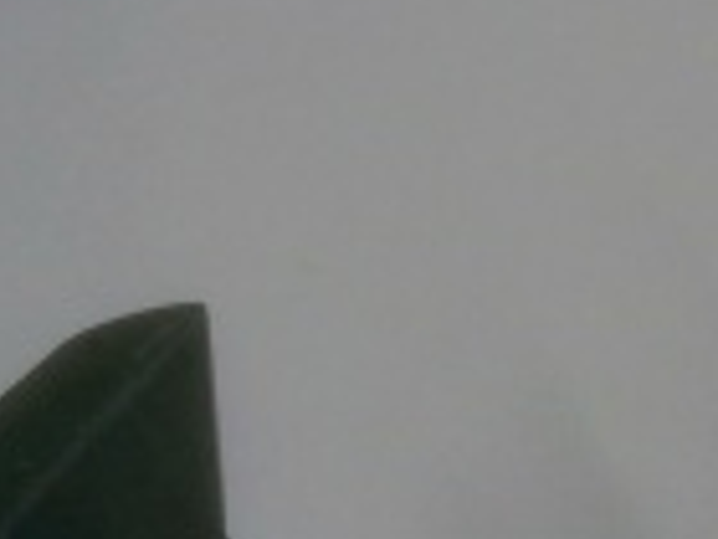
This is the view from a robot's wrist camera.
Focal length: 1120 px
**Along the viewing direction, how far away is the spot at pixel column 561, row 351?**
0.217 m from the camera.

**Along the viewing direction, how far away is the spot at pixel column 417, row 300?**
0.229 m from the camera.

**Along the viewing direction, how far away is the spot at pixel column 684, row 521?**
0.191 m from the camera.

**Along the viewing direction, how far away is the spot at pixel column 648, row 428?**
0.204 m from the camera.

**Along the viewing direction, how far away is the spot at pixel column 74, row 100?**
0.278 m from the camera.

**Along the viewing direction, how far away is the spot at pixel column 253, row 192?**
0.253 m from the camera.

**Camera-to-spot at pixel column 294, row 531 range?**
I'd estimate 0.200 m.

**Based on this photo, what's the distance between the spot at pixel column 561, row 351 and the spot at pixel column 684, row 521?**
That's roughly 0.042 m.

